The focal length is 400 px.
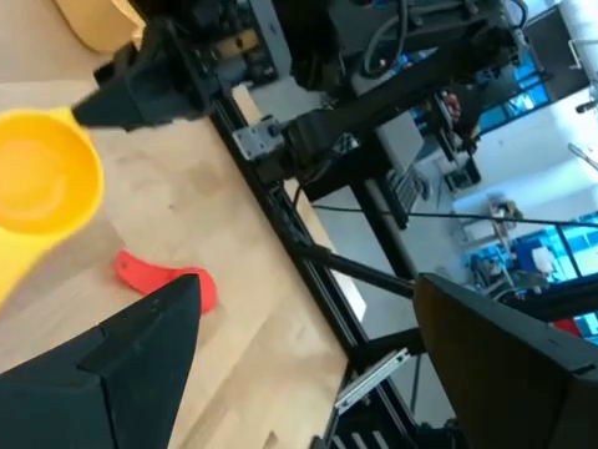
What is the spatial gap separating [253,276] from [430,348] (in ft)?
1.63

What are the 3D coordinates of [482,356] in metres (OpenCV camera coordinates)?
(0.036, 0.026, 0.081)

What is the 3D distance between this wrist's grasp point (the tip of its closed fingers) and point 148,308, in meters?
0.04

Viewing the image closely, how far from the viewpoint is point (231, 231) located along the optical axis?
0.58 meters

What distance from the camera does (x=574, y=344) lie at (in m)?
0.07

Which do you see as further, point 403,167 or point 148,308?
point 403,167

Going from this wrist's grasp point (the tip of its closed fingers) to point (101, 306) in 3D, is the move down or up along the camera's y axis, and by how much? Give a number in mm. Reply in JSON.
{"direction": "down", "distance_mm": 56}

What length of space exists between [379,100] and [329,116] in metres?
0.07

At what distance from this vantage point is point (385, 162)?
100.8 cm

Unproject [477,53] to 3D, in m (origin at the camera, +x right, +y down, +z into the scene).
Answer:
(0.205, -0.197, 0.478)

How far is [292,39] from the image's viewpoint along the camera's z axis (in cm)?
34.8

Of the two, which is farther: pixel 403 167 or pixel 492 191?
pixel 492 191

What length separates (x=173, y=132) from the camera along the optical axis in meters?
0.56

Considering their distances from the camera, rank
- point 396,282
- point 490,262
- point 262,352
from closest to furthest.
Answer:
point 262,352, point 396,282, point 490,262

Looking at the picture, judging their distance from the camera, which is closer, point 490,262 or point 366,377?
point 366,377

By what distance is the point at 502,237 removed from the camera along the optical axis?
16.183 ft

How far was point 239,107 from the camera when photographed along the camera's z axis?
0.73 m

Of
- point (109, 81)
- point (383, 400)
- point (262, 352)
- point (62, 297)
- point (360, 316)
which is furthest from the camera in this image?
point (360, 316)

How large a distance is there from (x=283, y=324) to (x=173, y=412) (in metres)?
0.53

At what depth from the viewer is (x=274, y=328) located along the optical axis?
0.58 m

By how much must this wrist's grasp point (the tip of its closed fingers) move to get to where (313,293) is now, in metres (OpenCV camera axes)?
(0.021, 0.101, 0.602)

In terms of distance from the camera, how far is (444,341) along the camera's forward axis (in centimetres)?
9.6

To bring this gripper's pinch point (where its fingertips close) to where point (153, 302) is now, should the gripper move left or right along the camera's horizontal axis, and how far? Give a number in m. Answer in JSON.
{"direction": "left", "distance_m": 0.035}

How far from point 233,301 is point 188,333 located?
444 millimetres

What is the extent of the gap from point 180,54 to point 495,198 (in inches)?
217.08

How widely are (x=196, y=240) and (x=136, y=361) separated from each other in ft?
1.50

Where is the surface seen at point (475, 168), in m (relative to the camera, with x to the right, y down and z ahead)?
(2.184, -0.688, 5.163)
